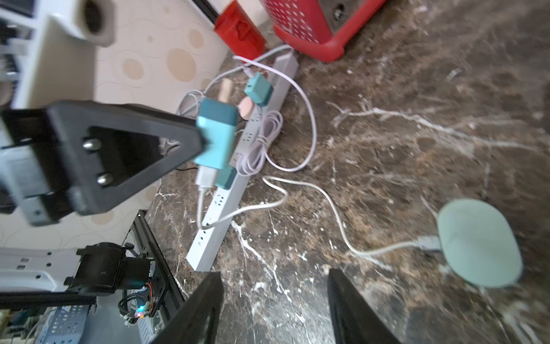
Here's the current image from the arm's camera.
How far is it, along the gripper's heading, from the fingertips to the white power strip in centimetres? Digits only. 17.6
Forward distance along the gripper's axis, fingertips to the teal charger at pixel (218, 115) in centimetres? Digits only. 7.0
Using the camera on my hand, how far up or down is the teal charger at pixel (218, 115) from where I point in centimetres? up: 6.1
Is the white power strip further left than the gripper is? yes
